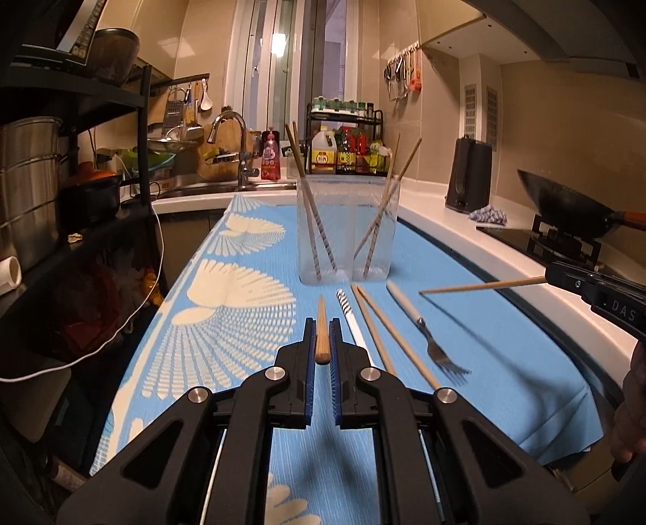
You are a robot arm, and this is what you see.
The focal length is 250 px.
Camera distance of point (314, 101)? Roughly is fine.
Looks like 106 cm.

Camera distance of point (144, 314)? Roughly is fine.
Looks like 70 cm.

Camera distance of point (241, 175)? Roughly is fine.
Looks like 112 cm.

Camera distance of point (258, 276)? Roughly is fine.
Looks like 38 cm.

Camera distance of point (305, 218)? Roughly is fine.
Looks like 33 cm.

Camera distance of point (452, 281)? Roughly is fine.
Looks like 38 cm.

